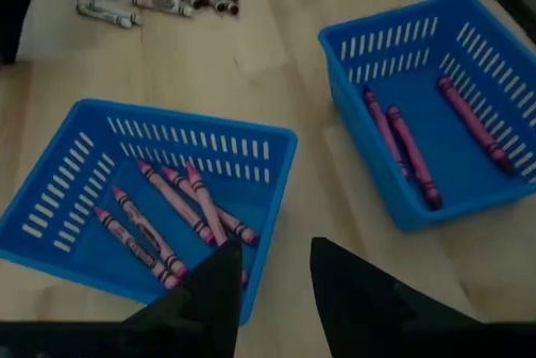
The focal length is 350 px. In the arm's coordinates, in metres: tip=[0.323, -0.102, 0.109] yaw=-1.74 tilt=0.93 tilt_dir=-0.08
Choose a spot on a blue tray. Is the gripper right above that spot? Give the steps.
Blue tray: at (49, 236)
Spot straight below the gripper: (290, 329)
Offset right in the image ≈ -0.150 m
Offset up in the image ≈ 0.053 m
Image right, in the arm's axes = (cos(yaw), sin(yaw)) = (cos(-1.74), sin(-1.74)) = (-0.168, -0.986)
Image up, in the arm's axes = (-sin(yaw), cos(yaw)) = (0.986, -0.168)
Move = offset right · image right + offset up · image up = -0.150 · (-0.168, -0.986) + 0.053 · (0.986, -0.168) = (0.077, 0.139) m
Target = tip + move = (0.323, -0.102) + (0.077, 0.139) = (0.400, 0.037) m
Length of the move = √(0.077² + 0.139²) = 0.159 m
Lined up (within 0.02 m)? 0.159 ≥ 0.02, so no
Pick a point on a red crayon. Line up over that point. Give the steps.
Red crayon: at (432, 195)
Spot straight below the gripper: (290, 329)
Offset right in the image ≈ 0.098 m
Offset up in the image ≈ 0.077 m
Image right, in the arm's axes = (cos(yaw), sin(yaw)) = (cos(-1.74), sin(-1.74)) = (-0.168, -0.986)
Image up, in the arm's axes = (-sin(yaw), cos(yaw)) = (0.986, -0.168)
Move = offset right · image right + offset up · image up = 0.098 · (-0.168, -0.986) + 0.077 · (0.986, -0.168) = (0.059, -0.110) m
Target = tip + move = (0.323, -0.102) + (0.059, -0.110) = (0.382, -0.212) m
Length of the move = √(0.059² + (-0.110)²) = 0.125 m
Lined up already (within 0.02 m)? 0.125 ≥ 0.02, so no
